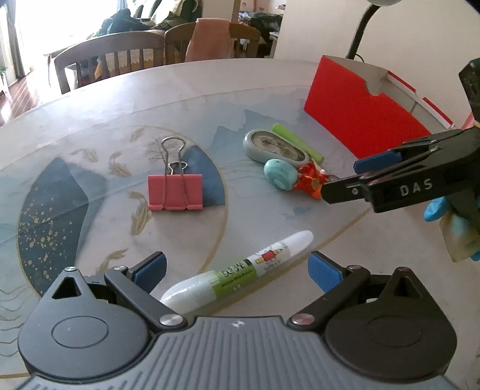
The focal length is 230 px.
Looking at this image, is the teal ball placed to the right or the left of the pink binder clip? Right
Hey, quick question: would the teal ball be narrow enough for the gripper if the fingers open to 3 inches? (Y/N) Y
